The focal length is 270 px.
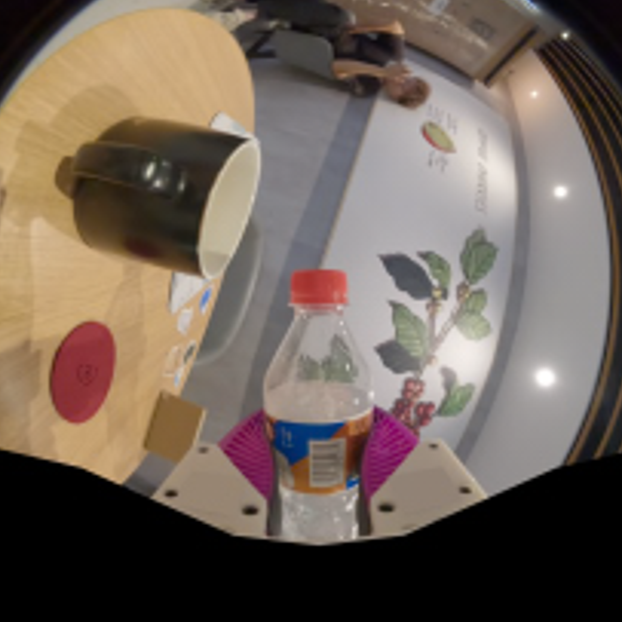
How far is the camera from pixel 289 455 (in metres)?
0.115

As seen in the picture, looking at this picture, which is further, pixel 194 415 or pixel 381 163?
pixel 381 163

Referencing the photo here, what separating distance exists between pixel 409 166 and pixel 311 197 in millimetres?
593

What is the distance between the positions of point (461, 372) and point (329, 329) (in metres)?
1.487

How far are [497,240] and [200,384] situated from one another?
1896 millimetres

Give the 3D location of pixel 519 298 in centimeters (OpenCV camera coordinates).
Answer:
(134.6, -6.7, 134.4)

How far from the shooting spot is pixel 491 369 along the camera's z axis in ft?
4.371

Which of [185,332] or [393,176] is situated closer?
[185,332]

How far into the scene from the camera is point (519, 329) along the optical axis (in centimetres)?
134.3

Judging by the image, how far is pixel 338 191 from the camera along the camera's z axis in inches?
50.42

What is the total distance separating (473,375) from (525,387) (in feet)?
1.257

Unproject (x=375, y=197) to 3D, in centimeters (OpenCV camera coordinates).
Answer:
(32.7, -57.9, 125.9)

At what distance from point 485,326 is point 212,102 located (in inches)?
63.37

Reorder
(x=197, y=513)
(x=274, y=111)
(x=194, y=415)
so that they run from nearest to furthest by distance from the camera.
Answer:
(x=197, y=513) < (x=194, y=415) < (x=274, y=111)

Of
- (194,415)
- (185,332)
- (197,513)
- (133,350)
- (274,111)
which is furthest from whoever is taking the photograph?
(274,111)

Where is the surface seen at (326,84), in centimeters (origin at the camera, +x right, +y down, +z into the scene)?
(8.7, -147.5, 127.0)

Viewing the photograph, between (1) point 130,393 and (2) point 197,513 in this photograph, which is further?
(1) point 130,393

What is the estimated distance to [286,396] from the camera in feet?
0.393

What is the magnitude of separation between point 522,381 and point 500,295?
21.92 inches

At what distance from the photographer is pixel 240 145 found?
124mm

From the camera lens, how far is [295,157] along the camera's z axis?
1.265 metres

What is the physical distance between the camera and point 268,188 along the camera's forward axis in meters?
1.258

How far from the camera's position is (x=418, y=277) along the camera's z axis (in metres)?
1.279
